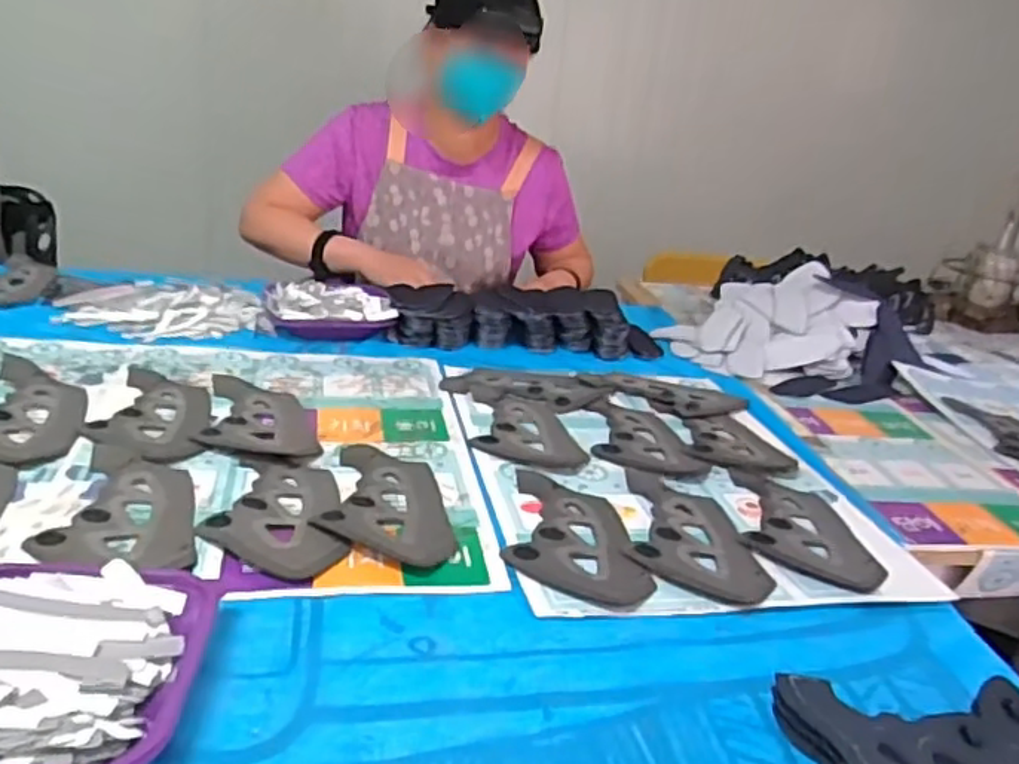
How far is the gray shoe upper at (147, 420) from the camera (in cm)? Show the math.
Opposite edges: (90, 422), (194, 455)
Actual size ≈ 11.2 cm
Size in pixels = √((194 - 90)² + (455 - 422)²) = 109 px
Focal length ≈ 840 px
Depth = focal length × actual size / size in pixels = 840 × 11.2 / 109 = 86.3 cm
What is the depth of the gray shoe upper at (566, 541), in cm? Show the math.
Opposite edges: (507, 546), (644, 601)
Actual size ≈ 13.2 cm
Size in pixels = √((644 - 507)² + (601 - 546)²) = 148 px
Depth = focal length × actual size / size in pixels = 840 × 13.2 / 148 = 74.9 cm
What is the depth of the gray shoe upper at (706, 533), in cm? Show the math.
Opposite edges: (627, 470), (768, 596)
Actual size ≈ 17.4 cm
Size in pixels = √((768 - 627)² + (596 - 470)²) = 189 px
Depth = focal length × actual size / size in pixels = 840 × 17.4 / 189 = 77.3 cm
